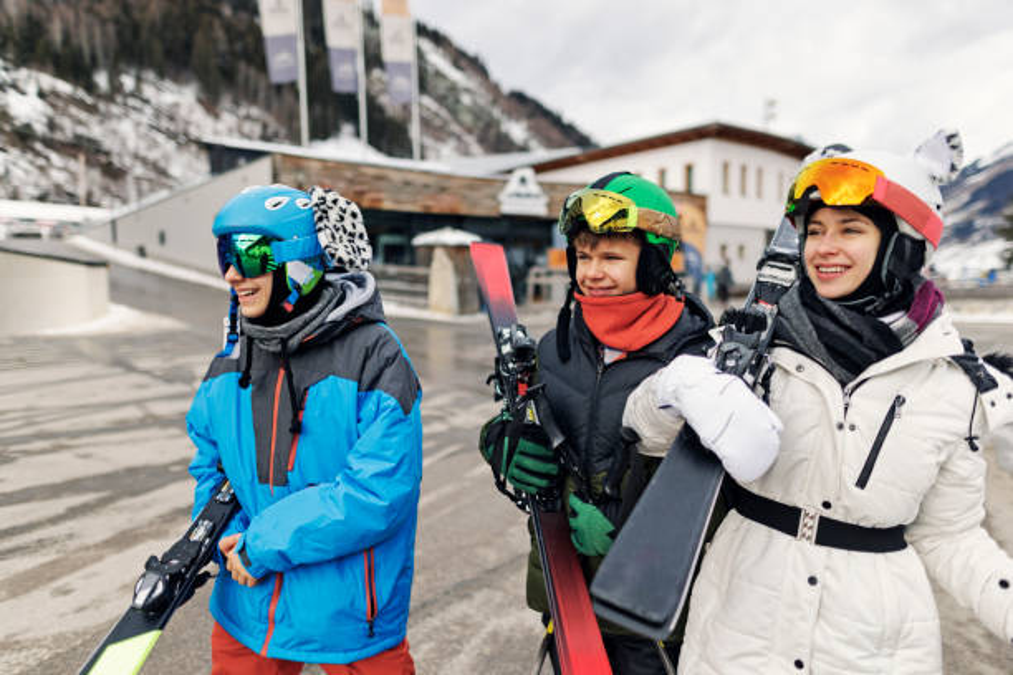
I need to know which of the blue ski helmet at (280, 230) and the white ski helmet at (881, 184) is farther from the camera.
blue ski helmet
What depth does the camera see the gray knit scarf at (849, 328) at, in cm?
106.1
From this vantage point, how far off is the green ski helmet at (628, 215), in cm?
136.7
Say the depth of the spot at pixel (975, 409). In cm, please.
102.4
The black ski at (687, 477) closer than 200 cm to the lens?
yes
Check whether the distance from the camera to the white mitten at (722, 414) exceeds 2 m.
no
